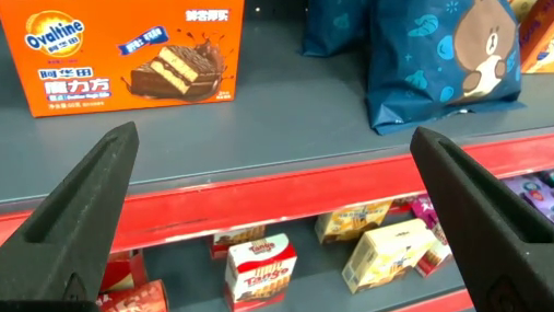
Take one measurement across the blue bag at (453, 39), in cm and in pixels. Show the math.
Actual size ≈ 13.0 cm
Edges: (373, 42), (517, 37)
Apparent size = √((517 − 373)² + (42 − 37)²) = 144 px
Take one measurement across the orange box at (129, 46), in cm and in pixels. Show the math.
Actual size ≈ 17.5 cm
Edges: (9, 46), (239, 46)
Apparent size = 239 − 9 = 230 px
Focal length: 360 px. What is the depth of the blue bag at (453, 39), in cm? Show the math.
Depth = focal length × actual size / apparent size = 360 × 13.0 / 144 = 32.5 cm
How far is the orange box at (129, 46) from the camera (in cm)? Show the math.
Depth = focal length × actual size / apparent size = 360 × 17.5 / 230 = 27.4 cm
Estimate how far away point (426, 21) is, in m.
0.31
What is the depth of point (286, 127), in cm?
32.7
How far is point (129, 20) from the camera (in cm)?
27.4
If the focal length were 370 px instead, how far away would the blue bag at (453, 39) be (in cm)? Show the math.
Depth = focal length × actual size / apparent size = 370 × 13.0 / 144 = 33.4 cm
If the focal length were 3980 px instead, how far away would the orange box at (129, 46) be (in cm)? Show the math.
Depth = focal length × actual size / apparent size = 3980 × 17.5 / 230 = 302.8 cm
